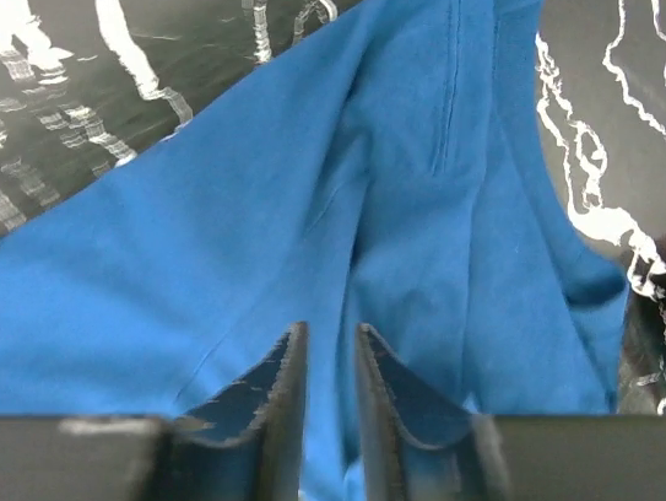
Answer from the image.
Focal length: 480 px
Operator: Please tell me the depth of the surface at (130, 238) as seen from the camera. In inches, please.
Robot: 9.6
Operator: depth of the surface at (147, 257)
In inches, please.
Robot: 9.6
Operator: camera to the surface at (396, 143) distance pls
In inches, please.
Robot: 8.7
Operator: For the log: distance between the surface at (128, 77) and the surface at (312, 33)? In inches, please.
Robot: 3.6
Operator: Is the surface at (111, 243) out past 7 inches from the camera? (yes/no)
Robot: yes
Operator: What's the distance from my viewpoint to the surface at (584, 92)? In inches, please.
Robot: 8.7
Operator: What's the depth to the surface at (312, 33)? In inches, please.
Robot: 8.6
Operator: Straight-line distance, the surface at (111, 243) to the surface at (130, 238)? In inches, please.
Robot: 0.5
